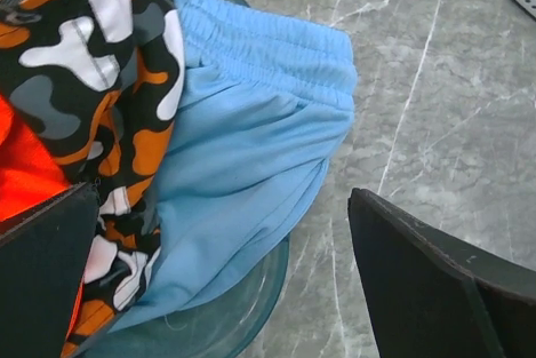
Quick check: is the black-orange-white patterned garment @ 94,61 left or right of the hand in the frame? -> left
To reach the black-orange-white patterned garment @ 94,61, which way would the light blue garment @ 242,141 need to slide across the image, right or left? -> left
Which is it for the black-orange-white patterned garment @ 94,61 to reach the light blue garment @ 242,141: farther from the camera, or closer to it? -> farther
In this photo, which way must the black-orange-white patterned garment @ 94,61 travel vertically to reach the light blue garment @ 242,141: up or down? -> down
